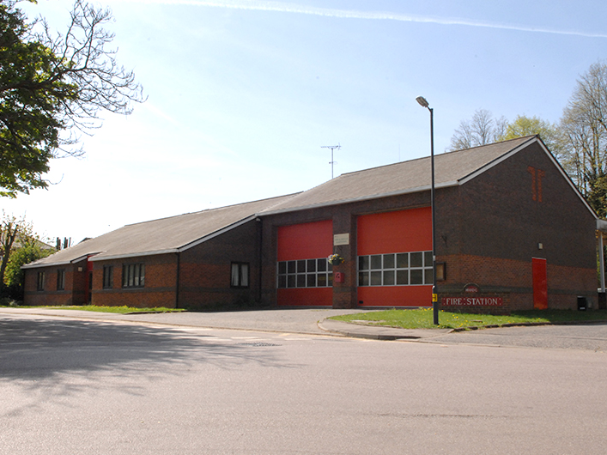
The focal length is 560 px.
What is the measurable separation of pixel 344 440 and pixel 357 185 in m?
27.0

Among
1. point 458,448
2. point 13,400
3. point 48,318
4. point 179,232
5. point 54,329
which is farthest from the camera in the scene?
point 179,232

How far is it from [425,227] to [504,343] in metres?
12.6

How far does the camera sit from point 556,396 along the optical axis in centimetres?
691

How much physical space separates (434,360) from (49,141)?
1649cm

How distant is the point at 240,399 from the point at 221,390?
625 mm

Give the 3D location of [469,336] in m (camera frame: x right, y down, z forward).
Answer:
(4.60, 3.04, 15.49)

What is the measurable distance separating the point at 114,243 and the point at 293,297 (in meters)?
17.8

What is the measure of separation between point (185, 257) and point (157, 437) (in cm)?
2643

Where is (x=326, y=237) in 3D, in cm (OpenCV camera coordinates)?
(128, 55, 3085)

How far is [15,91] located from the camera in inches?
768

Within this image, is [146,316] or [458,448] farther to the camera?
[146,316]

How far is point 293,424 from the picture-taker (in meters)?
5.44

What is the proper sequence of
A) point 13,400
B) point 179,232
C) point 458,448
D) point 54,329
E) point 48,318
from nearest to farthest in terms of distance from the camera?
point 458,448 < point 13,400 < point 54,329 < point 48,318 < point 179,232

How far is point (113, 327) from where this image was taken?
18.4 meters

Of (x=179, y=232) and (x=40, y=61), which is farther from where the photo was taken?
(x=179, y=232)

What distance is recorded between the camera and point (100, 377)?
7.90 metres

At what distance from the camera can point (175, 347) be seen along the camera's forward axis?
11950mm

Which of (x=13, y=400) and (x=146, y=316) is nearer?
(x=13, y=400)

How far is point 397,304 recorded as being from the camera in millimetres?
27049

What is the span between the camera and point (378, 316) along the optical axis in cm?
2106

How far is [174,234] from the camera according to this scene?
3662 centimetres

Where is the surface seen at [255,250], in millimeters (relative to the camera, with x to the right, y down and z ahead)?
(-2970, 1403, 34364)
